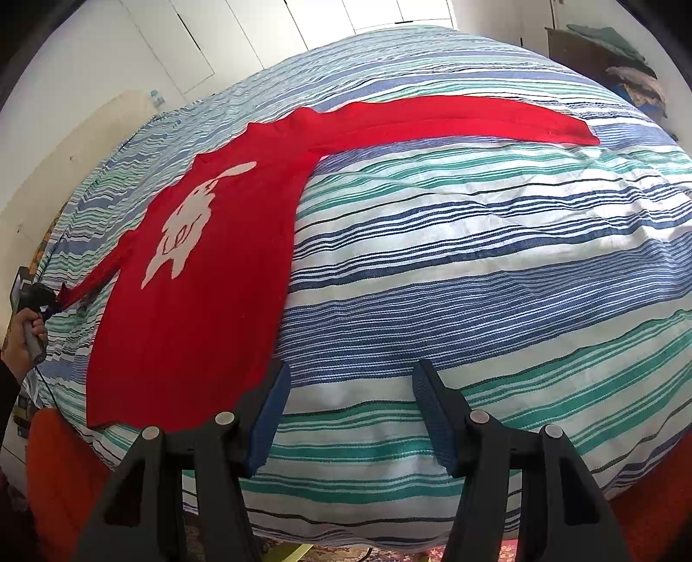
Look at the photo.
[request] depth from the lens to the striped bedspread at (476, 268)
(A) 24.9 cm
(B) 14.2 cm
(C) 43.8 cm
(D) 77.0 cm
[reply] B
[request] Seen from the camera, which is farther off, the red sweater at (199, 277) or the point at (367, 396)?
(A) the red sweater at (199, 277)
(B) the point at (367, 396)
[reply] A
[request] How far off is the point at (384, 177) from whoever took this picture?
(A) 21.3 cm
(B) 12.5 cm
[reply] A
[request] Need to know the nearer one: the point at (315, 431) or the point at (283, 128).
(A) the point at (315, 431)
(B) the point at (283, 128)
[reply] A
